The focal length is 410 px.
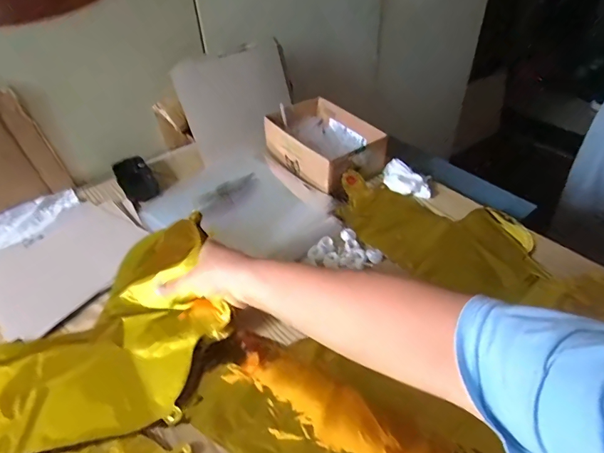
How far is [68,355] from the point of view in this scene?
0.44 metres

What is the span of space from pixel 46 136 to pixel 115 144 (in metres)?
0.11

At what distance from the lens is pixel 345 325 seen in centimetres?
33.5

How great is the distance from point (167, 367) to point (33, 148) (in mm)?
435

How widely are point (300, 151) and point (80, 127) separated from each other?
0.36 meters

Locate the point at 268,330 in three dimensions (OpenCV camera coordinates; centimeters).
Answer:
(-3.8, 11.8, 46.2)

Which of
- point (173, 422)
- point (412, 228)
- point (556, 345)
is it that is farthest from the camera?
point (412, 228)

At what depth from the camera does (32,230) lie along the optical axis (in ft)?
1.96

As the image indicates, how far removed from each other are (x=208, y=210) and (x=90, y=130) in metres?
0.26

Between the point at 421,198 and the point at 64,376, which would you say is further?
the point at 421,198

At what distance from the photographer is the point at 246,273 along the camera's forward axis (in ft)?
1.28

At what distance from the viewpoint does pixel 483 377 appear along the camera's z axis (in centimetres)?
26.9

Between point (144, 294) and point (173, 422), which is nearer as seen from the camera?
point (173, 422)

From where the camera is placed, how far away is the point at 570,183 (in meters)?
1.51

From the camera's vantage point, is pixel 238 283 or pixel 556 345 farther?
pixel 238 283

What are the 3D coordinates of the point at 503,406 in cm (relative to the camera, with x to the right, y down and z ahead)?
(12.9, 11.6, 26.1)

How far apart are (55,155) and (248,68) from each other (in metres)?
0.34

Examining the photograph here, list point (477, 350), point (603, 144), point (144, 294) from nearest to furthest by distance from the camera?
point (477, 350)
point (144, 294)
point (603, 144)

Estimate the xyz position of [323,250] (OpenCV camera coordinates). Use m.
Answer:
(0.028, 0.032, 0.541)

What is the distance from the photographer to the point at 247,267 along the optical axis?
392 mm

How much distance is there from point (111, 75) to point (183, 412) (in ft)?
1.78

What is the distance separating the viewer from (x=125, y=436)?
1.234 ft

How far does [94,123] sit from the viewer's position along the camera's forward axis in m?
0.68
